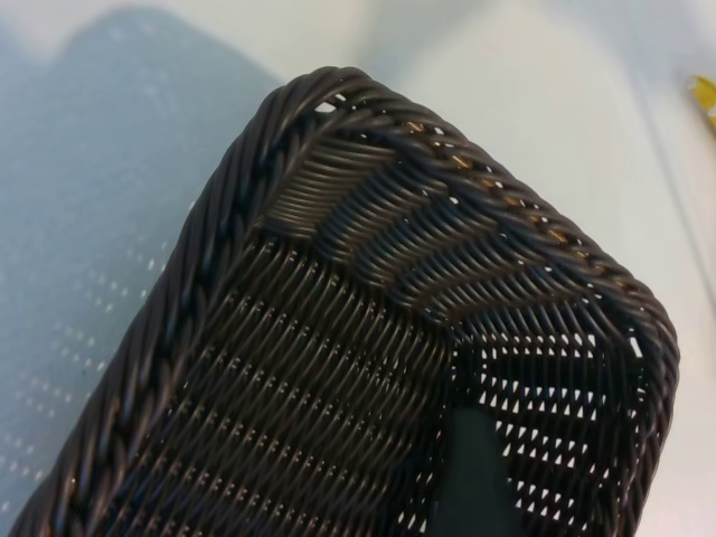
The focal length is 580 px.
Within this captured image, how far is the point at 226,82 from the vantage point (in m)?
0.14

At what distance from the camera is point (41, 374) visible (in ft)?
0.39

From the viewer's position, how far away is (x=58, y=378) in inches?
4.74

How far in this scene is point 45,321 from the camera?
0.393 ft

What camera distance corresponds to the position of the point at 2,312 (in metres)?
0.12
